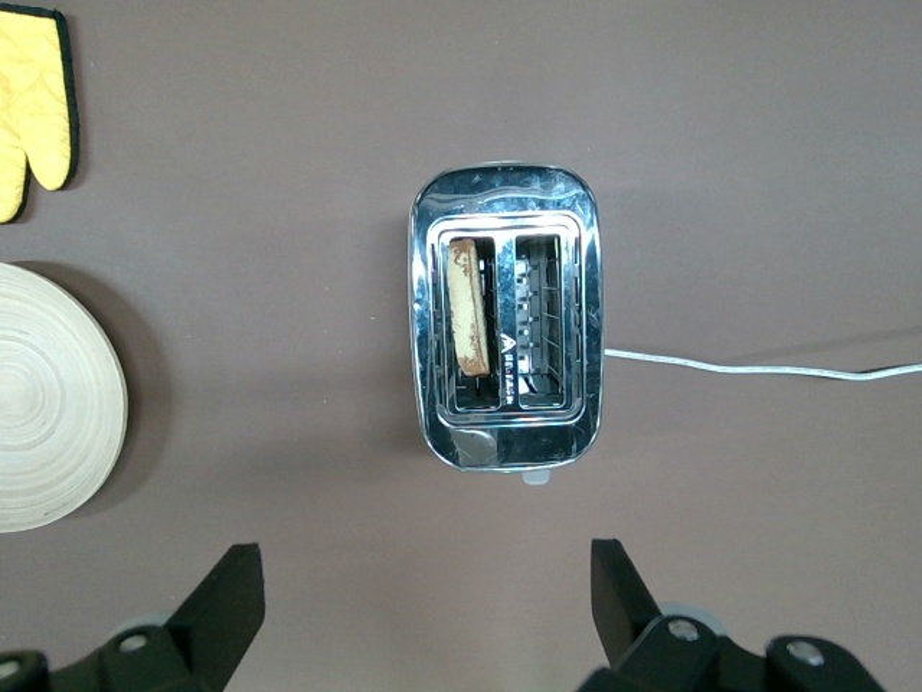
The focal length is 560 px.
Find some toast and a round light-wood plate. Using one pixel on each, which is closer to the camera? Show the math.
Toast: at (467, 306), depth ≈ 39.9 cm
Round light-wood plate: at (43, 397), depth ≈ 61.6 cm
Depths: 39.9 < 61.6
Closer: toast
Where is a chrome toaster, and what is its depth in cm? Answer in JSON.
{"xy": [504, 193], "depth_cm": 42.7}
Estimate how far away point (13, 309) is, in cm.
60.7
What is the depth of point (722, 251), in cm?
61.3
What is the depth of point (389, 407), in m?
0.64
